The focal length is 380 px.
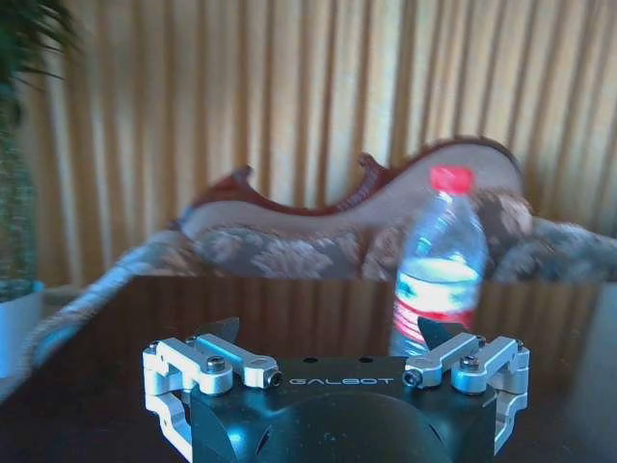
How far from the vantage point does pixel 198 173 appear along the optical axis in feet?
7.378

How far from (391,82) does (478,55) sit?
0.580 meters

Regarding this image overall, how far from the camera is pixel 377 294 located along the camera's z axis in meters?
0.563

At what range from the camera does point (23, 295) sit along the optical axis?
163.4 centimetres

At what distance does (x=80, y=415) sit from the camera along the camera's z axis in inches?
12.15

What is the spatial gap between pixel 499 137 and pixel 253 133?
152.2cm

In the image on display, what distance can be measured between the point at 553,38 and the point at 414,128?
987 mm

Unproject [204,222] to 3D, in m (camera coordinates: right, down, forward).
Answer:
(-0.464, -0.061, 1.671)

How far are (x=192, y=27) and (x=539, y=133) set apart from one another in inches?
85.83

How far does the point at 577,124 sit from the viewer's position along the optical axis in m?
2.411

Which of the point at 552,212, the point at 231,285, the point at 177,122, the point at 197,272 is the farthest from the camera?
the point at 552,212

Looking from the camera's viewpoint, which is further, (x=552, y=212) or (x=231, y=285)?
(x=552, y=212)

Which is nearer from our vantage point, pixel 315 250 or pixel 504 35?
pixel 315 250

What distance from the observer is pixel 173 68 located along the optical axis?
6.831 ft

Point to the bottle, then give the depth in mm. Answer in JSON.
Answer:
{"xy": [440, 265], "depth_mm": 304}

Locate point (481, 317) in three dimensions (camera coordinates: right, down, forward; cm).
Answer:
(23.2, 11.0, 51.2)

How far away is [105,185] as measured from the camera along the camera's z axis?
2.185m

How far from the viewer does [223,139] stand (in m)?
2.205
